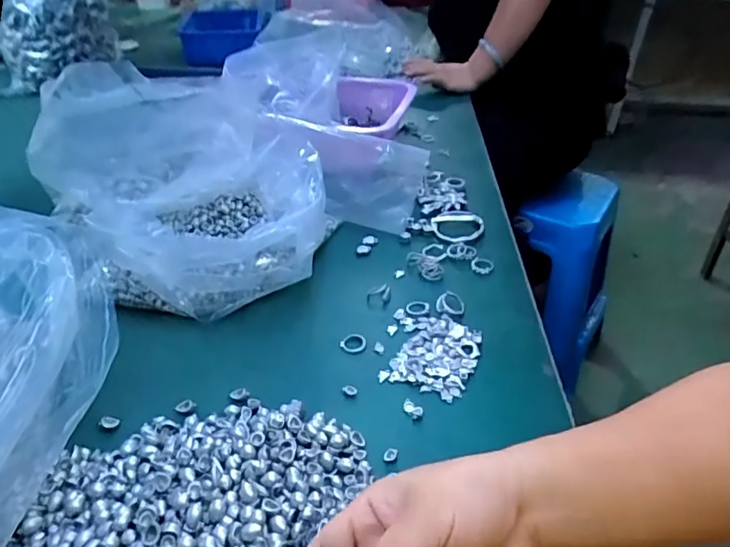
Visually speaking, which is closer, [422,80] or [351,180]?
[351,180]

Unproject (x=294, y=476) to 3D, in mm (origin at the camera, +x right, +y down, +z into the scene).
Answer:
(-46, 131, 350)

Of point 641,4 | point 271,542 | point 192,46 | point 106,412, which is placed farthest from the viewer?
point 641,4

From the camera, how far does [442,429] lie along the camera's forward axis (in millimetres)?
395

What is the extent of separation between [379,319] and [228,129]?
0.242m

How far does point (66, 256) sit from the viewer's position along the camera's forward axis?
0.384 meters

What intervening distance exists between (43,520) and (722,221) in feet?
5.678

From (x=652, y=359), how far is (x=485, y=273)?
1.075 meters

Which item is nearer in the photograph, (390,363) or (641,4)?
(390,363)

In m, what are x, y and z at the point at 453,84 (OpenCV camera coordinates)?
(0.146, -0.310, 0.886)

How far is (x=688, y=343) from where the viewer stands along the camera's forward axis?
4.656ft

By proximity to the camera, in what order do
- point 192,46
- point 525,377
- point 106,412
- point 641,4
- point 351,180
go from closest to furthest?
point 106,412
point 525,377
point 351,180
point 192,46
point 641,4

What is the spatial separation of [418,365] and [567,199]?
738 millimetres

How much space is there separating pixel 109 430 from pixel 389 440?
20.5 centimetres

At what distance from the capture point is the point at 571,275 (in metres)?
1.084

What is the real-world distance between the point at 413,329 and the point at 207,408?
0.609ft

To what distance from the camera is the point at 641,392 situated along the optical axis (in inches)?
53.90

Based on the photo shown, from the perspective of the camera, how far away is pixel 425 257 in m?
0.563

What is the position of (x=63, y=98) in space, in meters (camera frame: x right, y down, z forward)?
(-0.286, -0.166, 0.512)

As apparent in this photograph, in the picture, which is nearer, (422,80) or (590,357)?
(422,80)

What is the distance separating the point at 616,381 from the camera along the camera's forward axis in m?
1.372

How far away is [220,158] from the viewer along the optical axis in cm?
54.1

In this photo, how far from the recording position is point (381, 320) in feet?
1.610
